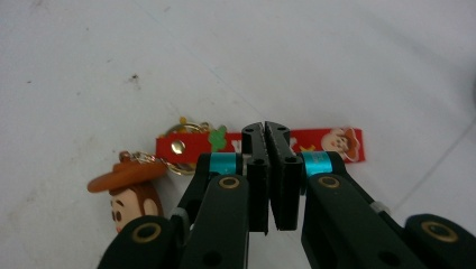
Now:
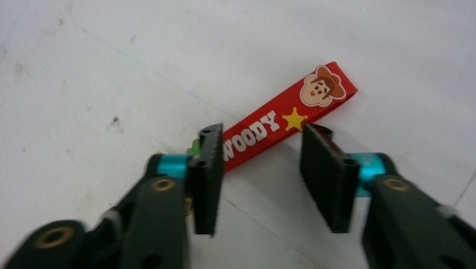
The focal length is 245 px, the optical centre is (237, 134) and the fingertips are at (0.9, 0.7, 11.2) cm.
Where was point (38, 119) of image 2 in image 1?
[51, 56]
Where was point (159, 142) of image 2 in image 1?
[174, 107]
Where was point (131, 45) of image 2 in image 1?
[164, 14]
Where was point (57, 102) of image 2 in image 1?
[76, 46]
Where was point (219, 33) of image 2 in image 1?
[249, 27]
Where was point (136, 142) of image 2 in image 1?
[151, 102]
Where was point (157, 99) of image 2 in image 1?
[180, 69]
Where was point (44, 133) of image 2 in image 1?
[55, 72]
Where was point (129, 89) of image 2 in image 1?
[154, 53]
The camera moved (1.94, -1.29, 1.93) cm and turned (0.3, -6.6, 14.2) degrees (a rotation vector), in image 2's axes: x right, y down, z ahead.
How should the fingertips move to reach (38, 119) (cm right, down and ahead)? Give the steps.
In image 1: (51, 56)
Lens distortion: small
Corrected for the turn = (51, 56) rotated by (-0.3, 6.6, -14.2) degrees = (80, 104)
Shift in x = 80 - 38 = 42 px
Pixels from centre = 80 - 237 = -157 px
Depth = (focal length * move right - pixels from centre * move ahead) / shift = (245 * 1.94 - (-157) * 1.93) / 42 = (475.3 - (-303.01)) / 42 = 778.31 / 42 = 18.5 cm
Right of the camera: about -15.2 cm
Down from the camera: about -1.1 cm
From the fingertips = (right, down, depth) - fingertips = (-15.2, -1.1, 18.5) - (0.9, 0.7, 11.2) = (-16.1, -1.8, 7.3) cm
Between the fingers? no
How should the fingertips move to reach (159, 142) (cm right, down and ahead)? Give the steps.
In image 1: (174, 107)
Lens distortion: small
Corrected for the turn = (174, 107) rotated by (-0.3, 6.6, -14.2) degrees = (199, 121)
Shift in x = 199 - 159 = 40 px
Pixels from centre = 199 - 237 = -38 px
Depth = (focal length * move right - pixels from centre * move ahead) / shift = (245 * 1.94 - (-38) * 1.93) / 40 = (475.3 - (-73.34)) / 40 = 548.64 / 40 = 13.7 cm
Right of the camera = (x - centre x) * depth / focal length = (159 - 237) * 13.7 / 245 = -4.4 cm
Down from the camera = (y - centre y) * depth / focal length = (142 - 134) * 13.7 / 245 = 0.4 cm
From the fingertips = (right, down, depth) - fingertips = (-4.4, 0.4, 13.7) - (0.9, 0.7, 11.2) = (-5.3, -0.3, 2.5) cm
Between the fingers? no
